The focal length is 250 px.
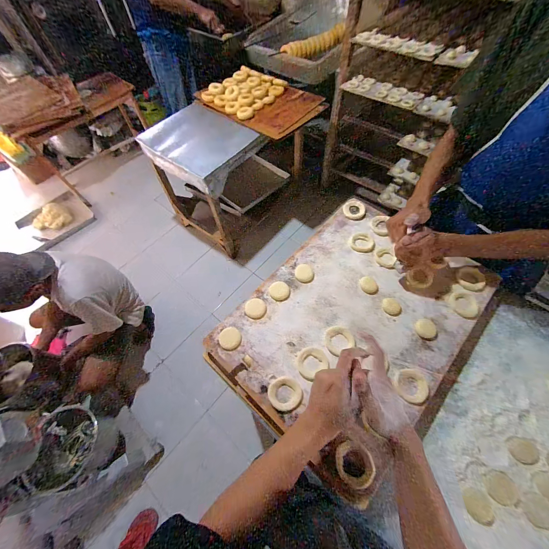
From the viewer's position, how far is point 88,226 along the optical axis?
2172 mm

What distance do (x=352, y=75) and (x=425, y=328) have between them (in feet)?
5.15

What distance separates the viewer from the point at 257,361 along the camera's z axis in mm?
539

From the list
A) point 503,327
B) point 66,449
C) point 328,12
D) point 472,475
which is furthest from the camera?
point 328,12

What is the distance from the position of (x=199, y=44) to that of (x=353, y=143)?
135.9 centimetres

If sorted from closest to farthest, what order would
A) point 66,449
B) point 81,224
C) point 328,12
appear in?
point 66,449, point 328,12, point 81,224

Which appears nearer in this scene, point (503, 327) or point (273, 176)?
point (503, 327)

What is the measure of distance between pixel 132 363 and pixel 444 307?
1513 millimetres

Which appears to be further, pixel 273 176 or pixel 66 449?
pixel 273 176

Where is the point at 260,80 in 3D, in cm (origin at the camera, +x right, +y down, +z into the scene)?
(-8.8, -118.8, 155.5)

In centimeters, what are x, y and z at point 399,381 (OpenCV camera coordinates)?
(25.6, 22.1, 51.1)

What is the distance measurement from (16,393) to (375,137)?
2.38 metres

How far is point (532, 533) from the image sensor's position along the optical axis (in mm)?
413

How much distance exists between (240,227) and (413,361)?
155.2 centimetres

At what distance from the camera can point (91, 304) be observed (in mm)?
1059

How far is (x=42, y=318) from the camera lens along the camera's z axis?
1.37 metres

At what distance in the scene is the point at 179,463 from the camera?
1.32 m

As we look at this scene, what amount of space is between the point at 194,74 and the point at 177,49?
182 millimetres

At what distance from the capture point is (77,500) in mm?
1017

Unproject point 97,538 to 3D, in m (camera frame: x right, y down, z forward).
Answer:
(-0.784, 1.174, 1.065)

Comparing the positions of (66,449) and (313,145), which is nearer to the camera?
(66,449)

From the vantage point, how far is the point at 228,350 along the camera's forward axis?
55.4 cm

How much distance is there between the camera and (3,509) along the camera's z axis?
833 mm
